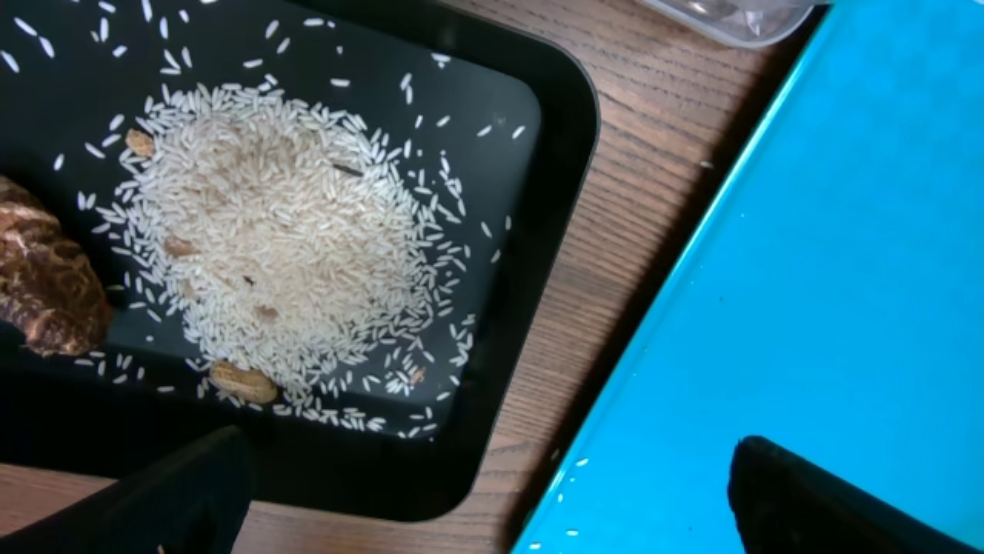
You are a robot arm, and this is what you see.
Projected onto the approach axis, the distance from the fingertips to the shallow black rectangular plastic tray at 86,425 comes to 8.2 centimetres.
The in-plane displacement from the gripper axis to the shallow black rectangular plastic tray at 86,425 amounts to 16.3 centimetres to the left and 6.9 centimetres down.
